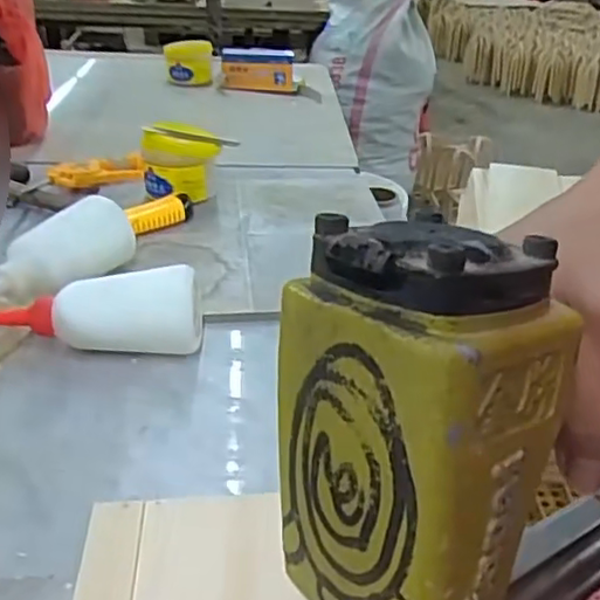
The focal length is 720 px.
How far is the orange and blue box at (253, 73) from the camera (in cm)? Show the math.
Endpoints: (221, 68), (293, 72)
Real size ≈ 12.1 cm
Size in the image = √((293 - 221)² + (72 - 68)²) = 72 px
Depth = focal length × real size / size in the image = 720 × 12.1 / 72 = 121.0 cm
